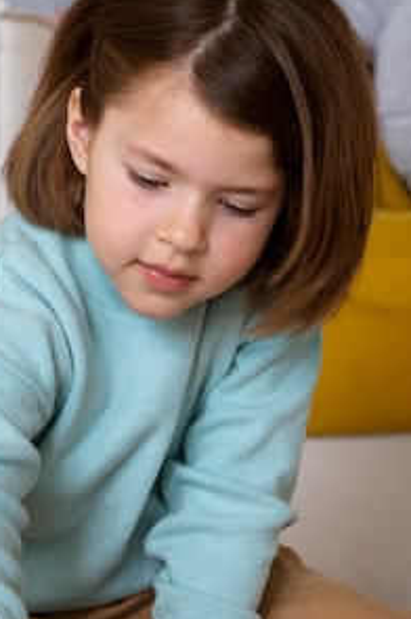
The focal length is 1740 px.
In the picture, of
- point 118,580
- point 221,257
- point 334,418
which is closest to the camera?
point 221,257

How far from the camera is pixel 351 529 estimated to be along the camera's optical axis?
165 cm

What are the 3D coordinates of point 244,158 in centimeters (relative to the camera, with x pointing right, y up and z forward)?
(2, 9, 103)

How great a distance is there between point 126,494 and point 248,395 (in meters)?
0.12

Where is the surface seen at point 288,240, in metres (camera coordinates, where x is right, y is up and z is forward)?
(0.05, 0.05, 1.14)

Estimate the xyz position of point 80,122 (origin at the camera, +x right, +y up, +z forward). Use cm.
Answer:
(-8, 12, 113)

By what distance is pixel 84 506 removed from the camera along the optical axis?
1.20 metres

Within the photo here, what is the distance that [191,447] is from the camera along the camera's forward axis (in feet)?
4.11

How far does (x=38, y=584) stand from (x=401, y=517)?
0.53m

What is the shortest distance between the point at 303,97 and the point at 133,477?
30cm

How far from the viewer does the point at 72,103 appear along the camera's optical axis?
115cm

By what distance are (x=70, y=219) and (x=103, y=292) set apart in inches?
2.1

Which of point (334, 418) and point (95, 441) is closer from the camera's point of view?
point (95, 441)

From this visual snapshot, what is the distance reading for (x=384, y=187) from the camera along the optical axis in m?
2.15

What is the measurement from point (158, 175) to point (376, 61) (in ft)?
4.10

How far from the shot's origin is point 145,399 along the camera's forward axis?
1.19m

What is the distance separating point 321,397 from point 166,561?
0.46 meters

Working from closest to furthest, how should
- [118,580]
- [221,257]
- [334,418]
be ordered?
[221,257] < [118,580] < [334,418]

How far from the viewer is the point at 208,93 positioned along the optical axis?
1.04 metres

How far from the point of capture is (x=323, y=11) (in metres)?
1.11

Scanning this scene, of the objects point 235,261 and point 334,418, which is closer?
point 235,261

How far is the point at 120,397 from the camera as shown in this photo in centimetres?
119

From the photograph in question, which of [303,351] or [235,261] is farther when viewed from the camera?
[303,351]
